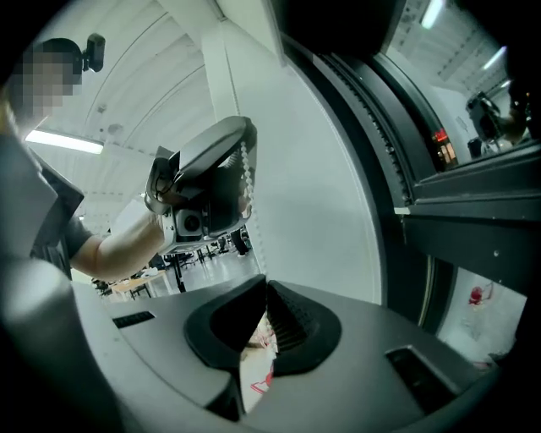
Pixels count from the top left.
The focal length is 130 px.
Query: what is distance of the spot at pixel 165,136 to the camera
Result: 149.1 centimetres
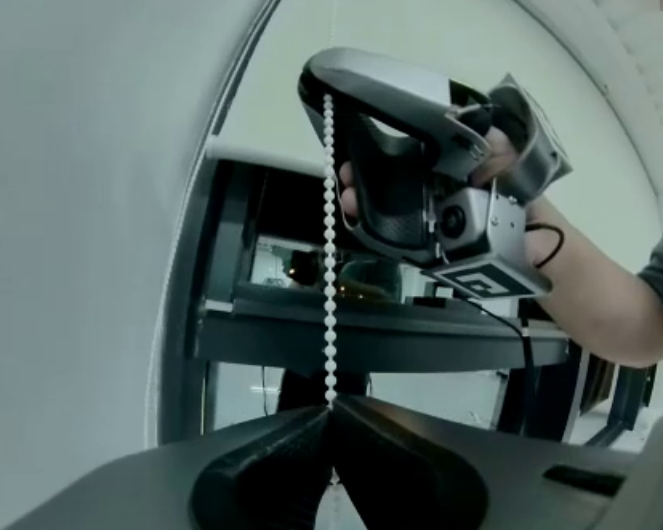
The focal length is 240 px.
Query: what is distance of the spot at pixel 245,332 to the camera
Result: 27.8 centimetres
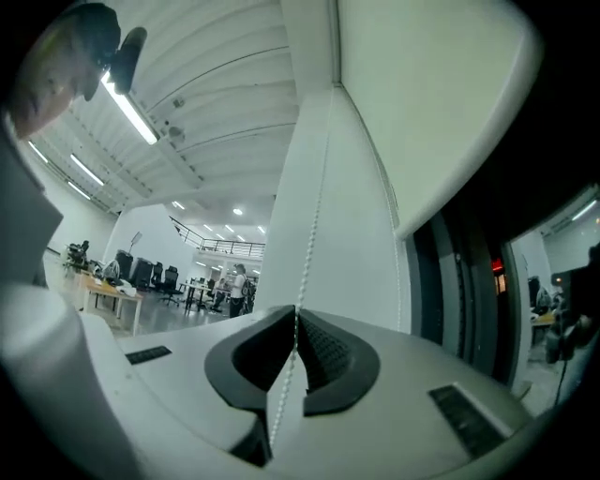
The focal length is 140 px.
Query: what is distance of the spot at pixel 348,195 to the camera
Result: 25.5 centimetres
